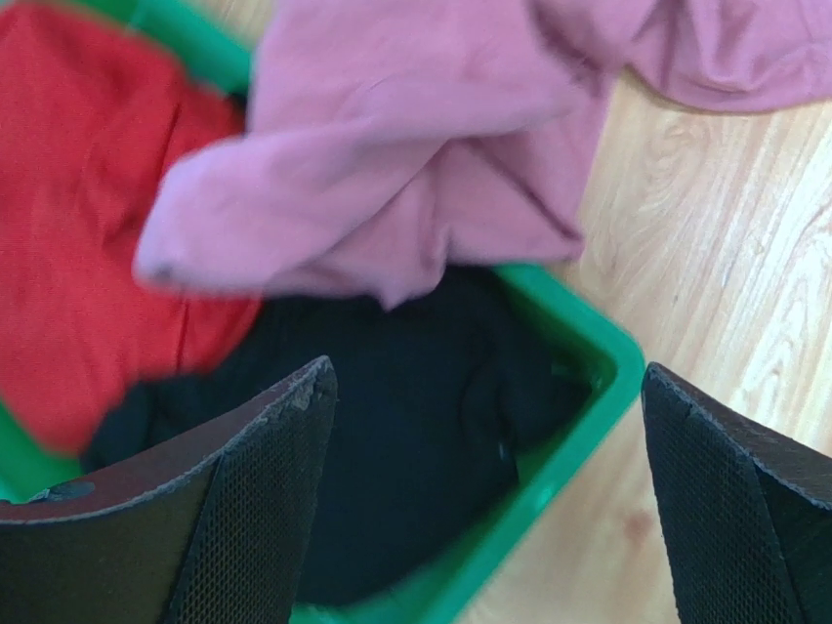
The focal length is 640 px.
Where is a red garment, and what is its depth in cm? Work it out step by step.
Location: (85, 110)
Opposite edges: (38, 441), (135, 36)
Apparent size = sqrt((135 - 38)**2 + (441 - 36)**2) = 416 px
True size ~ 21.4 cm
Depth = focal length * true size / apparent size = 640 * 21.4 / 416 = 32.9 cm
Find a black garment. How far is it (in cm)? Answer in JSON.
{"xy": [454, 395], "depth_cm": 28.8}
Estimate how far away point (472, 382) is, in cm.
28.5
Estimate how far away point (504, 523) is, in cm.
26.0
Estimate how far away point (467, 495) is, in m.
0.287
